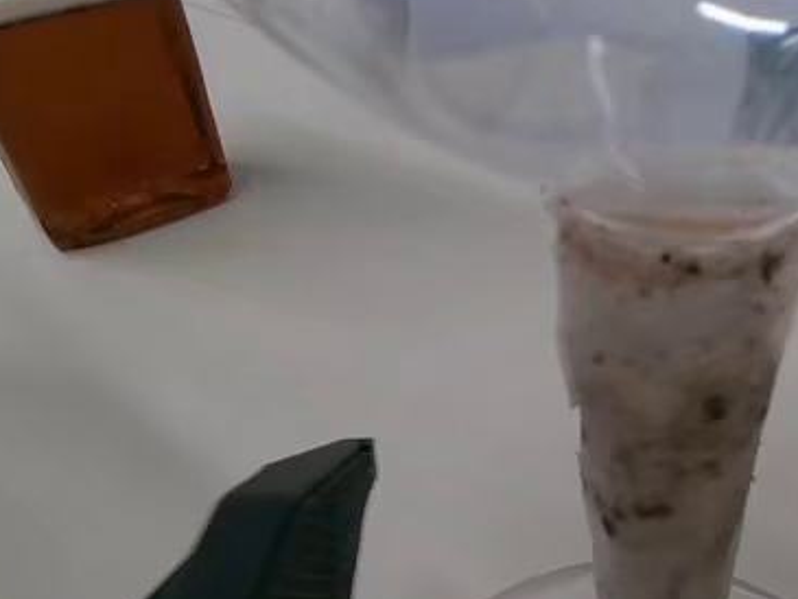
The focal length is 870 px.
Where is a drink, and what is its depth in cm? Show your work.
Location: (90, 99)
Endpoints: (61, 12), (122, 238)
Size in the image = √((122 − 61)² + (238 − 12)²) = 234 px
Real size ≈ 5.9 cm
Depth = focal length × real size ÷ size in the image = 870 × 5.9 ÷ 234 = 21.9 cm
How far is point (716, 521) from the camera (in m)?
0.075
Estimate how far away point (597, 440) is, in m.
0.072
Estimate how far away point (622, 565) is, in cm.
7.9
